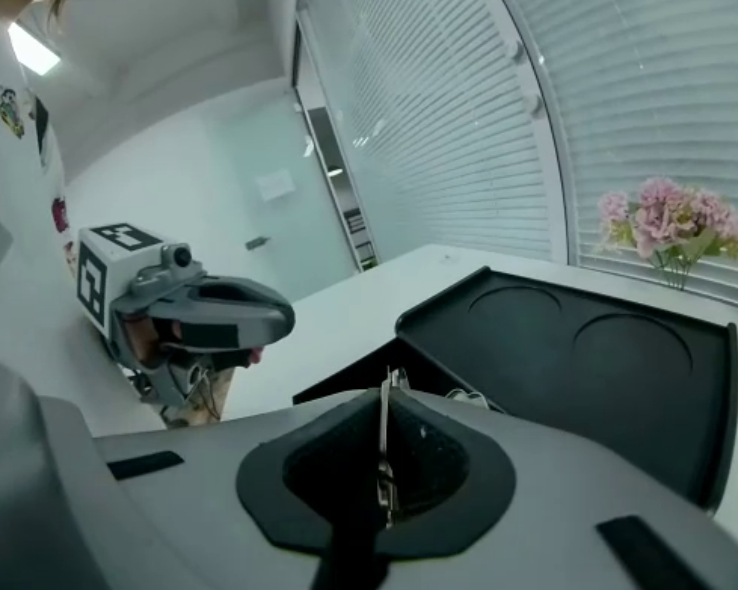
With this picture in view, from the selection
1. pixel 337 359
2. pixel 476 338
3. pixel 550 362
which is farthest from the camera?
pixel 337 359

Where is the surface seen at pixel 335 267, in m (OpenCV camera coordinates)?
(-0.331, -0.268, 2.228)

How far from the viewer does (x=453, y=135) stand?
431 millimetres

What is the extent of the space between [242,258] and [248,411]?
2018mm

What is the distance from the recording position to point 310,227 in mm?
2055

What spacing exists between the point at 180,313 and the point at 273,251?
2.08 metres

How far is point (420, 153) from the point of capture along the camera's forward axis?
0.58 m

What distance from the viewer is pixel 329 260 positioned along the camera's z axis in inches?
86.20

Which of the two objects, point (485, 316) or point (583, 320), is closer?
point (583, 320)

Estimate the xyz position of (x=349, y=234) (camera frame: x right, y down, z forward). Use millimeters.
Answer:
(-196, -593, 2172)

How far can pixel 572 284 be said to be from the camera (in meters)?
0.27

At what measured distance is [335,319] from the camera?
0.45 meters

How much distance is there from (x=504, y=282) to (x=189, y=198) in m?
2.47

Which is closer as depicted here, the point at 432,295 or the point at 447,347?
the point at 447,347

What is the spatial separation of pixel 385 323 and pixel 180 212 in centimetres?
234.5

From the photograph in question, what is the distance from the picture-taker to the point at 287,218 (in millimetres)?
1977

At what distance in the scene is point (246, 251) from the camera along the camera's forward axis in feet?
6.40

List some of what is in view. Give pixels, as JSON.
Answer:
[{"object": "container", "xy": [601, 371]}]
